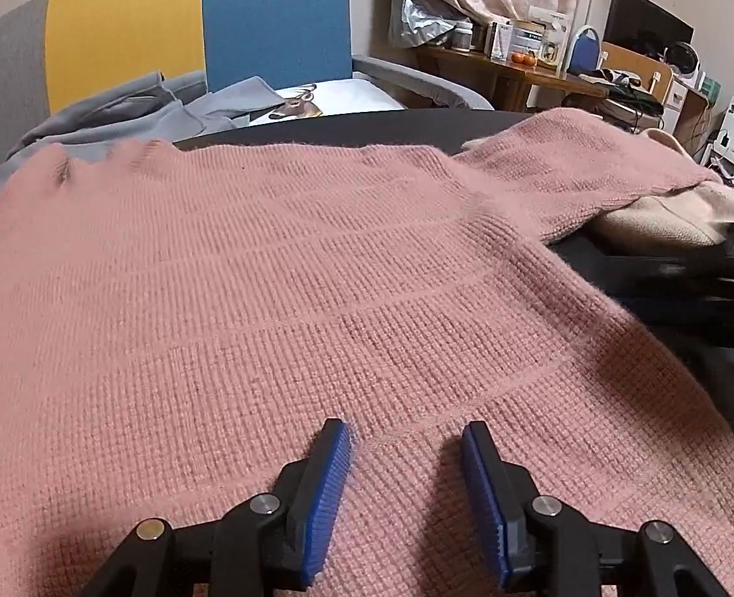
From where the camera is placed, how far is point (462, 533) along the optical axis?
0.313ft

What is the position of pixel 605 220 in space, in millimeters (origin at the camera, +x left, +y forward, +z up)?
(-163, 229, 57)

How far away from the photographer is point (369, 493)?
106 mm

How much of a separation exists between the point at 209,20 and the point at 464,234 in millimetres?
855

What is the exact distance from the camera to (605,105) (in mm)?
1220

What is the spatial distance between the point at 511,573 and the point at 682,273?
138 millimetres

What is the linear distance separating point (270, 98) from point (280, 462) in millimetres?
728

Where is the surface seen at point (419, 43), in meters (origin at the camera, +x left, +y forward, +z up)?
(-0.151, 1.079, 0.845)

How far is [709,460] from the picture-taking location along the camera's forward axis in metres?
0.097

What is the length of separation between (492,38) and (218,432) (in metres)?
1.336

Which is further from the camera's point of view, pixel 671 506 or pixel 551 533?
pixel 671 506

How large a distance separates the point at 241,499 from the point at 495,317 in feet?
0.408

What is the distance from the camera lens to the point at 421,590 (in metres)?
0.084

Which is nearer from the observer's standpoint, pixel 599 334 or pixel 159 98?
pixel 599 334

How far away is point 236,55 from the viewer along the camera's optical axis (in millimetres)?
733

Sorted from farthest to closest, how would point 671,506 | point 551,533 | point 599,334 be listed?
point 599,334 → point 671,506 → point 551,533

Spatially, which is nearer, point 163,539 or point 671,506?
point 163,539

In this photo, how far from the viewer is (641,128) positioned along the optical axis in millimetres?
1244

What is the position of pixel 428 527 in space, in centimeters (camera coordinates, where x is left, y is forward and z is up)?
(-1.7, 9.8, -6.6)

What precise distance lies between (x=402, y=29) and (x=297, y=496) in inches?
52.47

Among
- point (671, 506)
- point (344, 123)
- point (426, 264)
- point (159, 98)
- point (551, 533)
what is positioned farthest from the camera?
point (159, 98)

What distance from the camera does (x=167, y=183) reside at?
249 mm

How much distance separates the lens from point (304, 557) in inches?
2.51
